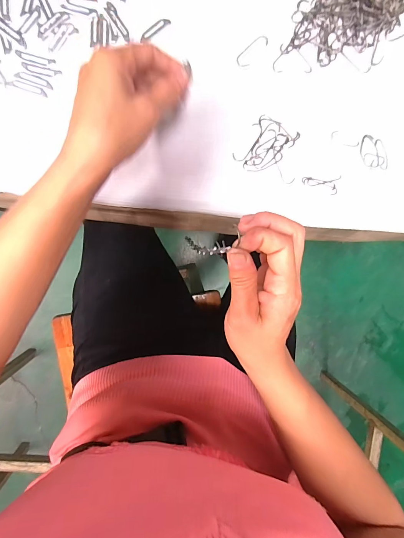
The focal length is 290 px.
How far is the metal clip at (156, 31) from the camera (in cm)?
31.3
